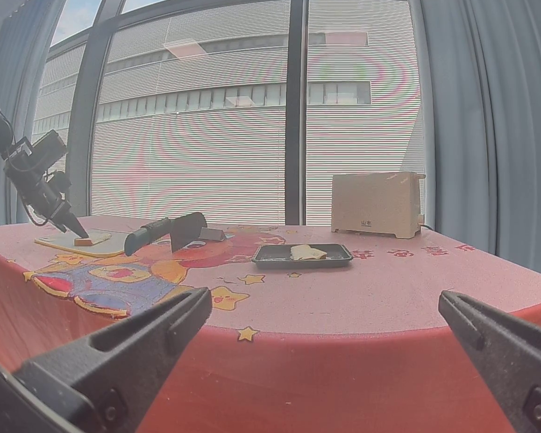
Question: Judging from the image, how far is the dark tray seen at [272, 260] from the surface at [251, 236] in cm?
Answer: Taking depth into account, the dark tray seen at [272, 260] and the surface at [251, 236] are 25.3 cm apart.

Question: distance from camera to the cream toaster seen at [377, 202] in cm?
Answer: The cream toaster seen at [377, 202] sits 55.3 cm from the camera.

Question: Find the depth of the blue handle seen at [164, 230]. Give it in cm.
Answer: The camera depth at the blue handle seen at [164, 230] is 42.6 cm.

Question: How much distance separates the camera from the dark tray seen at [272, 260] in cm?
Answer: In camera coordinates, the dark tray seen at [272, 260] has a depth of 38.1 cm.

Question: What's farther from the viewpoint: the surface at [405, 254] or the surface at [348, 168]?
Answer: Between the surface at [405, 254] and the surface at [348, 168], the object deeper in the scene is the surface at [348, 168].

